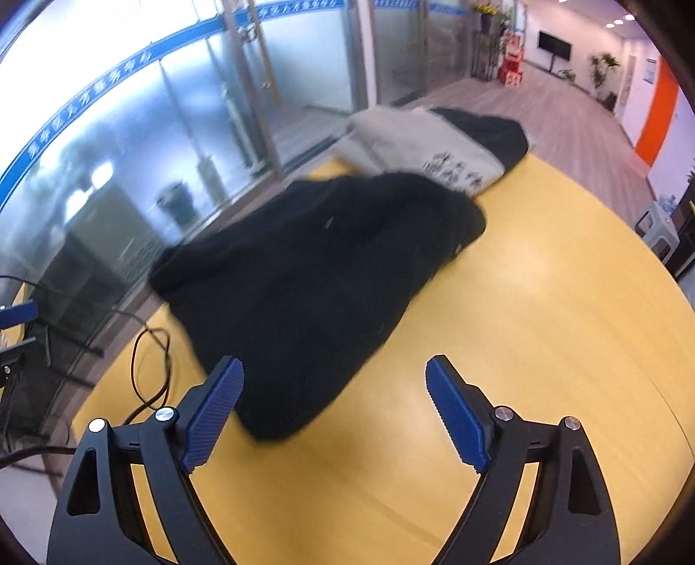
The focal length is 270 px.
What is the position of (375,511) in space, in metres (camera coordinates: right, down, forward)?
(0.042, 0.250, 0.217)

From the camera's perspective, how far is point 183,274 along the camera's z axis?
360 millimetres

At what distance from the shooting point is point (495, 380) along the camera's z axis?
0.866 ft

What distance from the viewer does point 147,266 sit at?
5.006ft

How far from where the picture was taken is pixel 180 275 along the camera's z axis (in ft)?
1.181

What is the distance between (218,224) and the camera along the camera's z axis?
5.708 ft

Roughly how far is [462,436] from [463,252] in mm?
333

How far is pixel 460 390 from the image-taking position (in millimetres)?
85

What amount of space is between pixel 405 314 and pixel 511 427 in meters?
0.274

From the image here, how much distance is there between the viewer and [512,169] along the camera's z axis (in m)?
0.437

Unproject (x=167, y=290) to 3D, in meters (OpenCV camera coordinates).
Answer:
(-0.268, 0.005, 0.362)

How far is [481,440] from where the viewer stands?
0.063 m

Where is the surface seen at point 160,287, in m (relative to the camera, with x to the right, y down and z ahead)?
(-0.279, 0.000, 0.356)

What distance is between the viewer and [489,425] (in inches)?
2.61

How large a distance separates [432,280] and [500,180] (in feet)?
0.959
